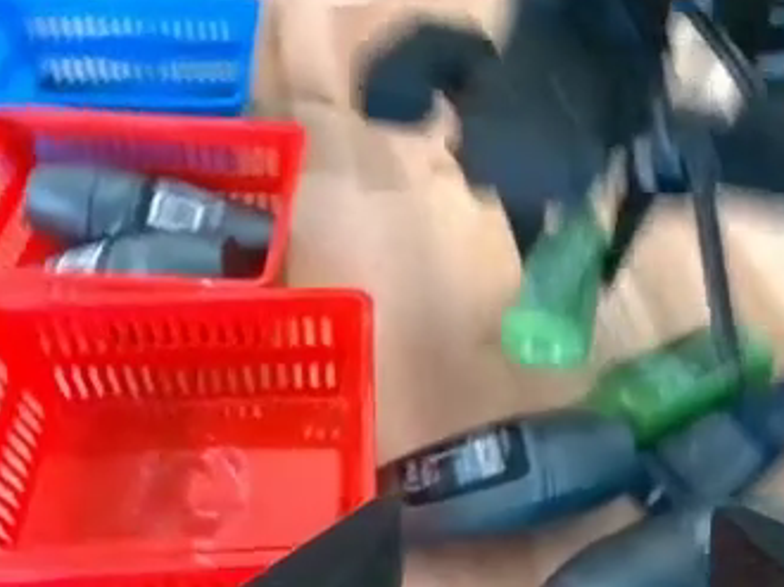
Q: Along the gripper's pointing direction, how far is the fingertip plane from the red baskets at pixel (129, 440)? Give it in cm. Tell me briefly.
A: About 22.6 centimeters along the axis.
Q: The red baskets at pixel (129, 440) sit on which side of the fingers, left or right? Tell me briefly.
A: Should be left.
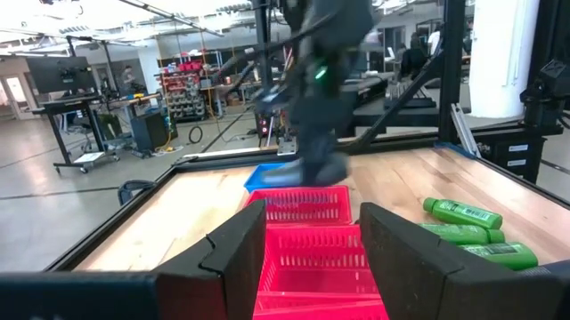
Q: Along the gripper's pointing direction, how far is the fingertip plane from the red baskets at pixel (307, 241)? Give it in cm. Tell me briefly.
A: About 23.2 centimeters along the axis.
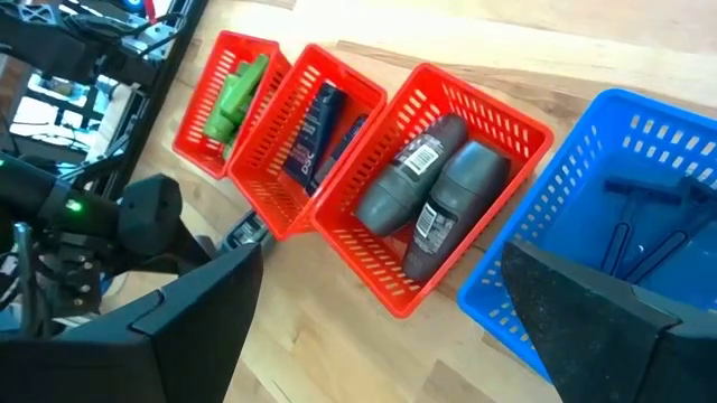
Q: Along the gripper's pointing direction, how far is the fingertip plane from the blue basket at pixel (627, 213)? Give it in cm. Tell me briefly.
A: About 10.3 centimeters along the axis.
